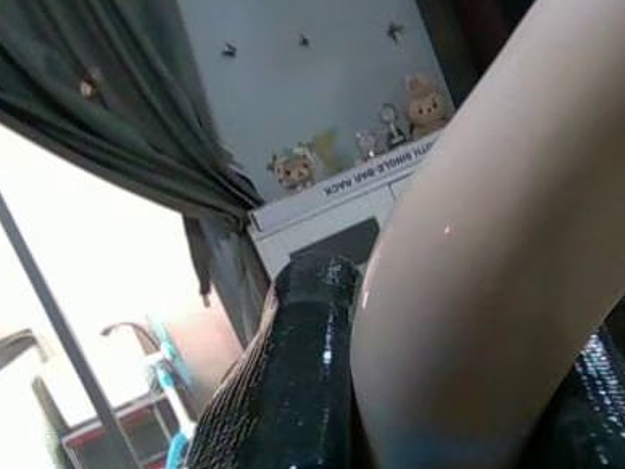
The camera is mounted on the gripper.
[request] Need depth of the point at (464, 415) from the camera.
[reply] 6.0 cm from the camera.
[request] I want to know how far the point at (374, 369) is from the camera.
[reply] 6.2 cm from the camera.
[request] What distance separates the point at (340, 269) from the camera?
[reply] 8.1 cm or so.
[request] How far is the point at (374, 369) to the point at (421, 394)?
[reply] Approximately 0.5 cm.
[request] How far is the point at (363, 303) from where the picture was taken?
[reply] The depth is 6.4 cm.
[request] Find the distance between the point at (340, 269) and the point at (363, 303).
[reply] Straight line: 1.7 cm.
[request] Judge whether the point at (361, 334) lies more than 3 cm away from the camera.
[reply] yes
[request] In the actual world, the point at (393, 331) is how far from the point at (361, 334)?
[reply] Somewhere around 0.4 cm.
